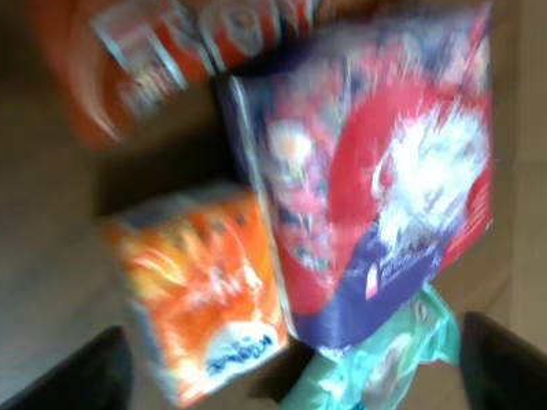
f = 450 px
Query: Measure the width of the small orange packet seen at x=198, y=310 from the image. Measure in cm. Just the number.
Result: 5
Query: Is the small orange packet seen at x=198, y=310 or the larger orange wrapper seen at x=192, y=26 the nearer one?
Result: larger orange wrapper
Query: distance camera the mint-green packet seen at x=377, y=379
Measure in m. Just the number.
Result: 0.24
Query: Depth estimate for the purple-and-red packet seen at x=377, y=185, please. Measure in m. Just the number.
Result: 0.16
